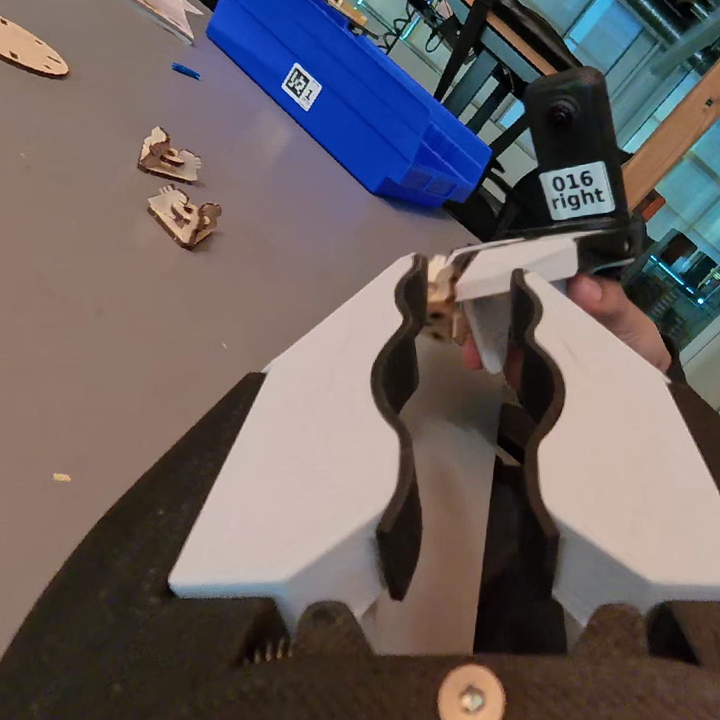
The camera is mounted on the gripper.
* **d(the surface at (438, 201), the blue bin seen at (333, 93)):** 19 centimetres.
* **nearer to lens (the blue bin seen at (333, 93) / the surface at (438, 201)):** The blue bin seen at (333, 93).
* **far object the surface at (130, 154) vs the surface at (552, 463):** The surface at (130, 154).
